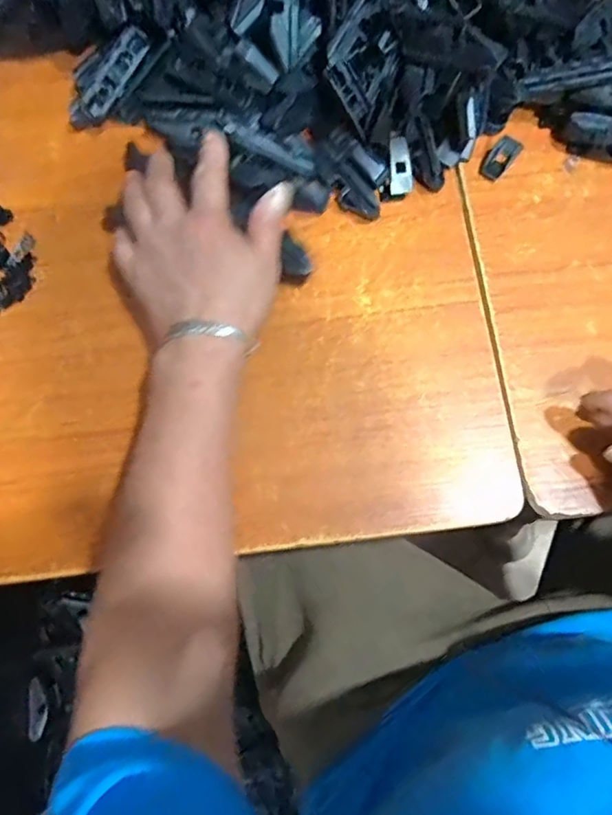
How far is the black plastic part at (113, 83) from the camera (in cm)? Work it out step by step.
Opposite edges: (155, 39), (72, 126)
Physical size ~ 9.3 cm
Size in pixels = sqrt((155 - 72)**2 + (126 - 39)**2) = 120 px
Focal length ~ 540 px
Depth = focal length * physical size / size in pixels = 540 * 9.3 / 120 = 41.9 cm
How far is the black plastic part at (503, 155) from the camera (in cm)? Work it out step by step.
Opposite edges: (515, 139), (483, 177)
Physical size ~ 3.9 cm
Size in pixels = sqrt((515 - 483)**2 + (177 - 139)**2) = 50 px
Depth = focal length * physical size / size in pixels = 540 * 3.9 / 50 = 42.1 cm
